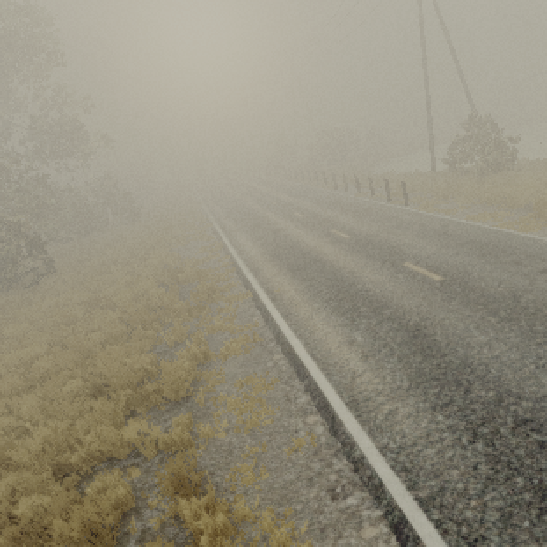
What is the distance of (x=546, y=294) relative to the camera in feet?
32.3

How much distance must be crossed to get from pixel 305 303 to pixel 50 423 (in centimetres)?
602

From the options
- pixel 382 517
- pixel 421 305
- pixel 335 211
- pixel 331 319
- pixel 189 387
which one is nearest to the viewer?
pixel 382 517

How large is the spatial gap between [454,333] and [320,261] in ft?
26.8

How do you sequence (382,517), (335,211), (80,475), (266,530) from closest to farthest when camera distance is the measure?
(382,517) < (266,530) < (80,475) < (335,211)

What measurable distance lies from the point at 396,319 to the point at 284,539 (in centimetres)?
593

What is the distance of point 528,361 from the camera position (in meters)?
7.48

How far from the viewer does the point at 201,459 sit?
311 inches

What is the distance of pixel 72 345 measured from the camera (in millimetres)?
14796

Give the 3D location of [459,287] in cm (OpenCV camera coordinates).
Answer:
(392, 28, 1145)

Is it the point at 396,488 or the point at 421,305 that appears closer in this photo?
the point at 396,488

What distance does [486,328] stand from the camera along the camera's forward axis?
9.05 meters

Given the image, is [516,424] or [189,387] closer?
[516,424]

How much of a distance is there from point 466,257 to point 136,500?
969cm

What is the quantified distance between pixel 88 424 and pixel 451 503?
6268 mm

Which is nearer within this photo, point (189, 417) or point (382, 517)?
point (382, 517)

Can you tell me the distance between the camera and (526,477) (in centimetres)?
514

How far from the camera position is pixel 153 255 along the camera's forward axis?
23.5 m

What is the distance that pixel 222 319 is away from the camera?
14593 mm
